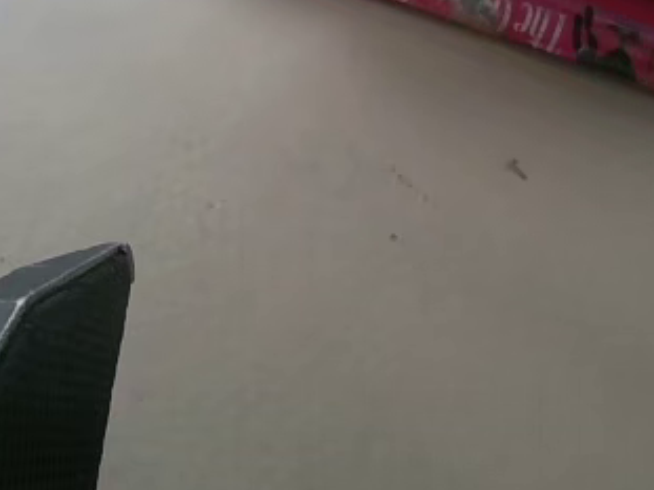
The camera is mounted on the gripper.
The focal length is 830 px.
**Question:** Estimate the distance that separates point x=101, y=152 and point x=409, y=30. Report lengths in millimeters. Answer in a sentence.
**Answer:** The actual distance between point x=101, y=152 and point x=409, y=30 is close to 113 millimeters.

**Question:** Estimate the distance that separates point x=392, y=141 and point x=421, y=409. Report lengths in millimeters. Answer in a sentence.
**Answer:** The actual distance between point x=392, y=141 and point x=421, y=409 is close to 85 millimeters.

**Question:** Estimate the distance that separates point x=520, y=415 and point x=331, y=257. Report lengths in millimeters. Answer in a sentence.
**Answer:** The actual distance between point x=520, y=415 and point x=331, y=257 is close to 56 millimeters.

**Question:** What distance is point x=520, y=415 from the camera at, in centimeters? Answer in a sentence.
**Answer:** Relative to the camera, point x=520, y=415 sits at a depth of 18 centimeters.

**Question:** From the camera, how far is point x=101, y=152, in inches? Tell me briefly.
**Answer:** In camera coordinates, point x=101, y=152 has a depth of 8 inches.

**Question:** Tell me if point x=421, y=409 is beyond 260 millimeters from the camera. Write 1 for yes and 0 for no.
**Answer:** 0

